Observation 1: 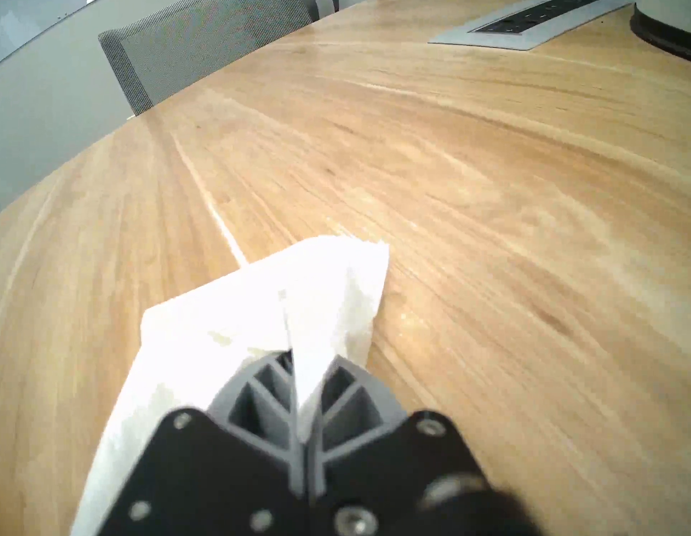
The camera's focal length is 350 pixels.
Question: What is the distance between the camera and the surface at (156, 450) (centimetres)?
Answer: Roughly 6.0 cm.

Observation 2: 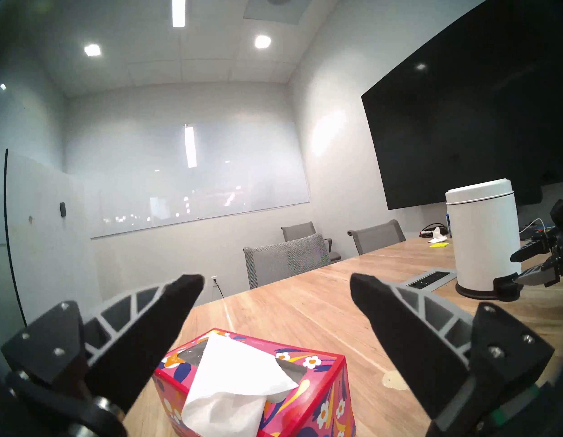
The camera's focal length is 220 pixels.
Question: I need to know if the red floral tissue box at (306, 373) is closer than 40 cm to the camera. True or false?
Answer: True.

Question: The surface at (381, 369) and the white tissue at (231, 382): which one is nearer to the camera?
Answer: The white tissue at (231, 382).

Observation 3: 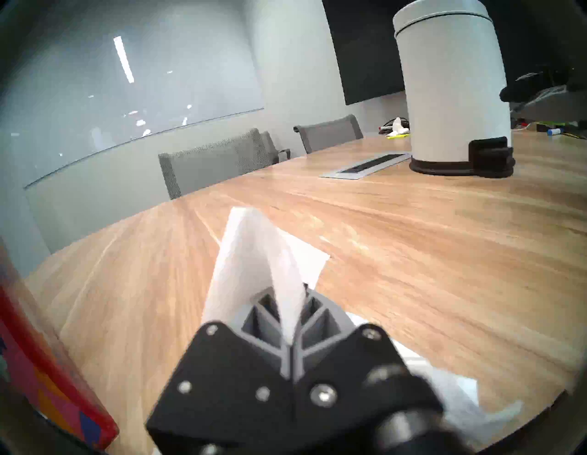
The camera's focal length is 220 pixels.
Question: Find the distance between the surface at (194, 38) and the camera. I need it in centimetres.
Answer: Roughly 201.6 cm.

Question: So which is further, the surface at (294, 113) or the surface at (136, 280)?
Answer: The surface at (294, 113).

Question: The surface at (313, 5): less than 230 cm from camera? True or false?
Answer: True.

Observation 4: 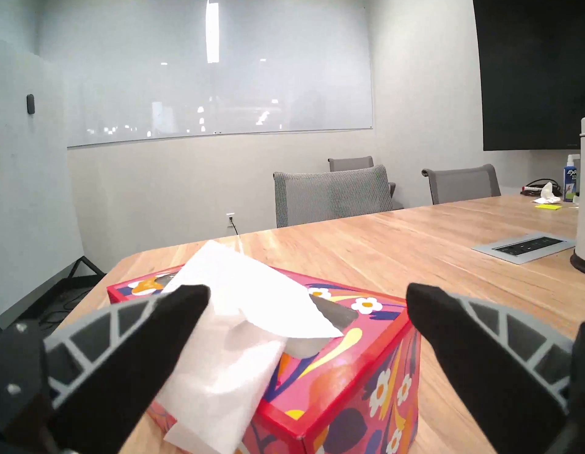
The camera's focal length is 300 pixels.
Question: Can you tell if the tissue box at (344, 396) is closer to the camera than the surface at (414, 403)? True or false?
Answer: True.

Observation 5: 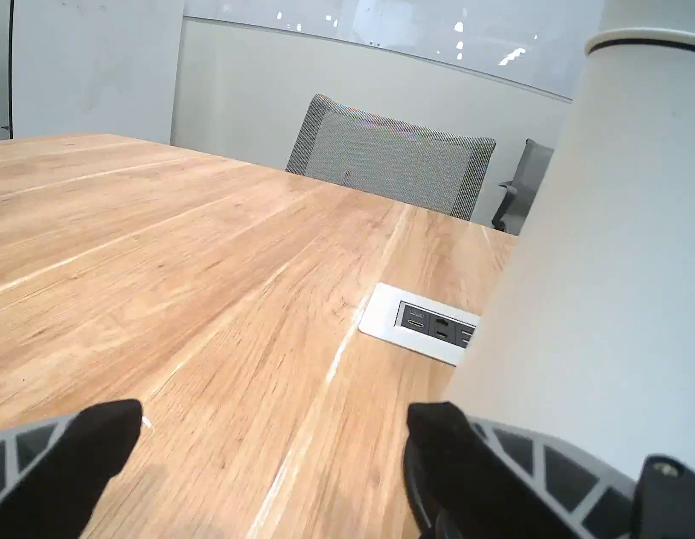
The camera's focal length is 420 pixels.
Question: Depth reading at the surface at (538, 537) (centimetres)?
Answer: Roughly 6.4 cm.

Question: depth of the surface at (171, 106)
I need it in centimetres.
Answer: Roughly 259.6 cm.

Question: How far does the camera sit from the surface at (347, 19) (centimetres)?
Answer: Roughly 238.2 cm.

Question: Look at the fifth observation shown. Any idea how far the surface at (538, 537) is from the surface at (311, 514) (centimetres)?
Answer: Roughly 15.8 cm.

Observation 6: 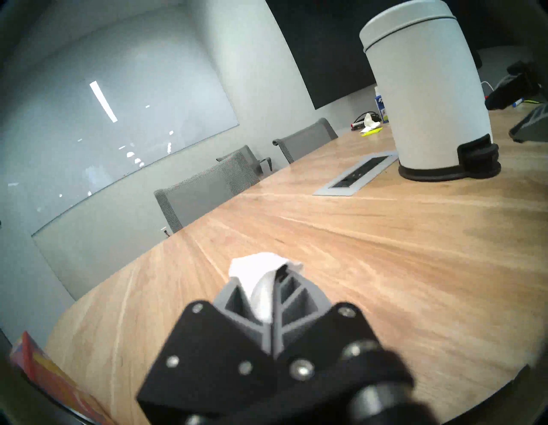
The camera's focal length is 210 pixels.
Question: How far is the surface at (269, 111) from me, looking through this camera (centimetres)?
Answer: Roughly 205.4 cm.

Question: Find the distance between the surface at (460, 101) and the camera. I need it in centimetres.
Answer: Roughly 23.1 cm.

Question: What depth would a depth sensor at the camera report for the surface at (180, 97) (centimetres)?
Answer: Roughly 226.8 cm.

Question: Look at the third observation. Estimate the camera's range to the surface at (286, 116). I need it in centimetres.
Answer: Roughly 226.4 cm.

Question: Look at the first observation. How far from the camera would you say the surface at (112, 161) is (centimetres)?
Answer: Roughly 40.9 cm.

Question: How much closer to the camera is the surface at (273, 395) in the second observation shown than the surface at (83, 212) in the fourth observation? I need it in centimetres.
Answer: 222.0 cm.

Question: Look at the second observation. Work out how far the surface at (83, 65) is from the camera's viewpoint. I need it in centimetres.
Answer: Roughly 175.5 cm.

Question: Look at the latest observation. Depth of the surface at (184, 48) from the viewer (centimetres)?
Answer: Roughly 221.1 cm.

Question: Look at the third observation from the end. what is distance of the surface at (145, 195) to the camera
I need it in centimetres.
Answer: Roughly 248.8 cm.

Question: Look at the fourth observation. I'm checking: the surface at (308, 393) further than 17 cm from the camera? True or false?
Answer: False.

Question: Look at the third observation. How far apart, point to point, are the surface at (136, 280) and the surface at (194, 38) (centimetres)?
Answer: Roughly 283.1 cm.

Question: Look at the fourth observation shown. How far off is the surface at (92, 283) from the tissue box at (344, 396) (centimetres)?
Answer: Roughly 288.9 cm.

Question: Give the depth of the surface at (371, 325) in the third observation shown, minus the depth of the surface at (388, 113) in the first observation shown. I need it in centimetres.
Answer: -16.5 cm.

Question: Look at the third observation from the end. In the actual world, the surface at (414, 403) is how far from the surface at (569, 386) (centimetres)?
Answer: Roughly 17.3 cm.

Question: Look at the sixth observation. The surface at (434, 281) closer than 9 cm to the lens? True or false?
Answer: False.

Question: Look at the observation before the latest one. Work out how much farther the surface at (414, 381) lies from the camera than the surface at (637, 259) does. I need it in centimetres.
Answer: Roughly 19.2 cm.

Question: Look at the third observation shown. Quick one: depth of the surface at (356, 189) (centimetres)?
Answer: Roughly 36.2 cm.

